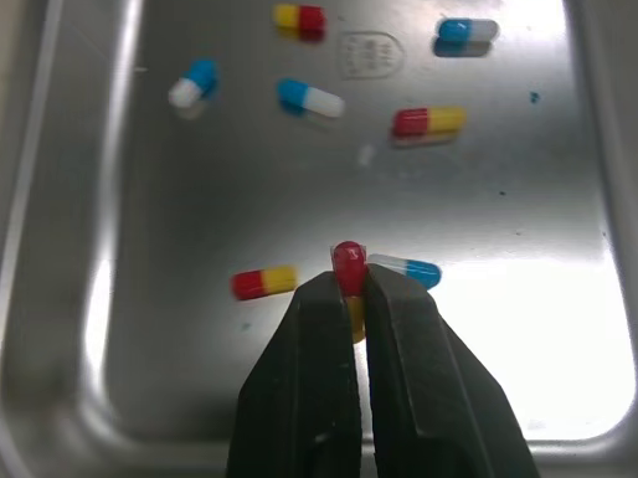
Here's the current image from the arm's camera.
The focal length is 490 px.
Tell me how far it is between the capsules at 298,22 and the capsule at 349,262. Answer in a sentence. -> Taking depth into account, the capsules at 298,22 and the capsule at 349,262 are 0.110 meters apart.
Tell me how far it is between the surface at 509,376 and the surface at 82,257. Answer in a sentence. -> Taking depth into account, the surface at 509,376 and the surface at 82,257 are 0.129 meters apart.
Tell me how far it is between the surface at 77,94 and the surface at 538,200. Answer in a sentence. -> Taking depth into account, the surface at 77,94 and the surface at 538,200 are 0.149 meters apart.
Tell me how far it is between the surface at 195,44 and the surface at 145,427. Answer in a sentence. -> Taking depth into account, the surface at 195,44 and the surface at 145,427 are 0.128 meters apart.
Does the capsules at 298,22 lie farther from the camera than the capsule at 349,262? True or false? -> true
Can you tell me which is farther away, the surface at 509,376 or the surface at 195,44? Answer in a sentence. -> Comparing the surface at 195,44 and the surface at 509,376, the more distant object is the surface at 195,44.
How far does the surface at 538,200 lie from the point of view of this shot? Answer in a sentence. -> The distance from the camera to the surface at 538,200 is 0.151 meters.
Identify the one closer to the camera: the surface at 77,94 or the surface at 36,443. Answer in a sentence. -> Of the surface at 77,94 and the surface at 36,443, nearest the camera position is the surface at 36,443.
